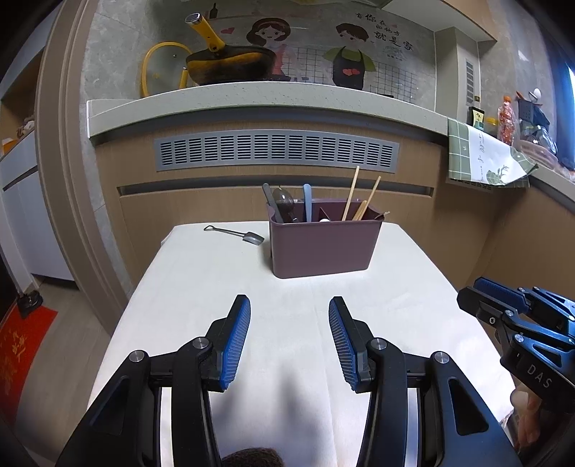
Between the spot at (188, 65) and the holder @ (323, 247), the one that lies farther from the camera is the spot at (188, 65).
From the camera's viewpoint, the closer of the spot at (458, 252) and the spot at (170, 208) is the spot at (170, 208).
Measured from the camera, the spot at (123, 200) is 473 mm away.
The range offset of the spot at (226, 198) beyond the spot at (194, 365) is 445 mm.
Going straight from the spot at (194, 365) to the holder @ (323, 247) covers 299 mm.
